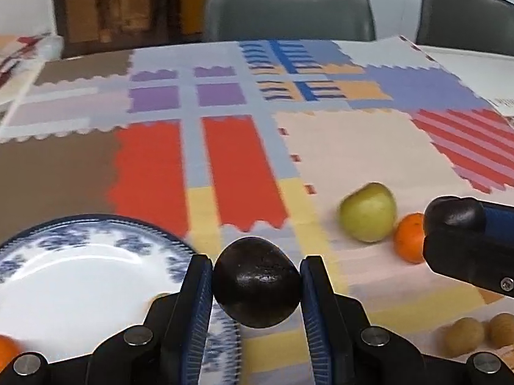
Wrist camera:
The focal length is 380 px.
1. Which thirds line could the blue-patterned white plate @ (68,284) reach without crossing the centre of the frame: left or right?
[A] right
[B] left
[B]
2. A hand reaching in from which edge of the photo is more likely to knock the blue-patterned white plate @ (68,284), left or right?
[A] right
[B] left
[B]
3. If this image were split down the middle into two tiles, which tile would hold the green apple, left or right?
[A] left
[B] right
[B]
4. Would shoving the green apple rightward bring it closer to the middle of the picture?
[A] no
[B] yes
[A]
